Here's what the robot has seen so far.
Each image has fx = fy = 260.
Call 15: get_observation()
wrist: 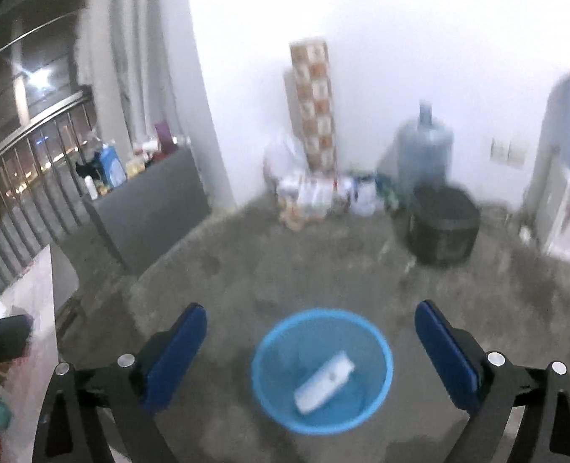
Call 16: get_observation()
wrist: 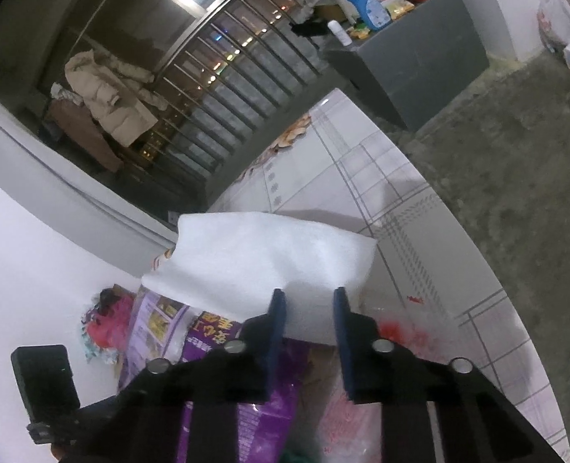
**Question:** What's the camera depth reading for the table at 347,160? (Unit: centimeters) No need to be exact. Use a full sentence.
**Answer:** The table at 347,160 is at a depth of 32cm.

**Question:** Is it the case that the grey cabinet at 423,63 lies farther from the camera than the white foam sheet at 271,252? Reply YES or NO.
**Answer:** YES

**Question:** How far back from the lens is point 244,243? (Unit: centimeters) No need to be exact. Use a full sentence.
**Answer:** In camera coordinates, point 244,243 has a depth of 16cm.

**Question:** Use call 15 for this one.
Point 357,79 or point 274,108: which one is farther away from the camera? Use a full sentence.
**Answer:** For point 357,79 versus point 274,108, the deeper object is point 274,108.

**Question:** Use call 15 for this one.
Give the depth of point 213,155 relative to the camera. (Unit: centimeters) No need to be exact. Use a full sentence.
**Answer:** Measured from the camera, point 213,155 is 130cm away.

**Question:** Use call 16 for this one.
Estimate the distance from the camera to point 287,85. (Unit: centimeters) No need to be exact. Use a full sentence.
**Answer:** As far as I can tell, point 287,85 is 215cm from the camera.

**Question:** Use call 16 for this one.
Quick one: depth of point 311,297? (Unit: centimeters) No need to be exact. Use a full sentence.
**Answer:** Point 311,297 has a depth from the camera of 14cm.

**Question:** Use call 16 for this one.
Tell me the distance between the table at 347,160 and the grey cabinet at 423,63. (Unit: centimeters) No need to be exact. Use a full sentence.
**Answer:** The estimated distance from the grey cabinet at 423,63 to the table at 347,160 is 79cm.

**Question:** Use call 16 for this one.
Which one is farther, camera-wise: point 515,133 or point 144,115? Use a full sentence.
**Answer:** Between point 515,133 and point 144,115, the object deeper in the scene is point 144,115.

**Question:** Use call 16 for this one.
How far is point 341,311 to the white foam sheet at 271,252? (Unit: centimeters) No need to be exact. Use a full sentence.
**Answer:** Between point 341,311 and the white foam sheet at 271,252, the distance is 6cm.

